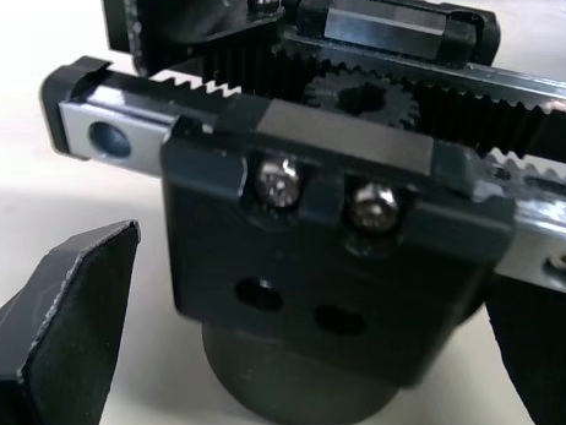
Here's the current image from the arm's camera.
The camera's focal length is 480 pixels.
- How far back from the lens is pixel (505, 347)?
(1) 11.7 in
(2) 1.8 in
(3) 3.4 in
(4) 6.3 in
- (3)
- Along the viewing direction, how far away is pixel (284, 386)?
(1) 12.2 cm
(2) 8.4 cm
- (2)
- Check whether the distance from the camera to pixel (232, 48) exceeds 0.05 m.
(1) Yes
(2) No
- (1)
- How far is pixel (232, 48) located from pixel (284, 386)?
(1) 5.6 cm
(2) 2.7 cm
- (1)
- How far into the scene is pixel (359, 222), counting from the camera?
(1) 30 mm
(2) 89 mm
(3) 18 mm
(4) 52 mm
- (4)
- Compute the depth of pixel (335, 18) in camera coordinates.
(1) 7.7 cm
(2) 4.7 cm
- (1)
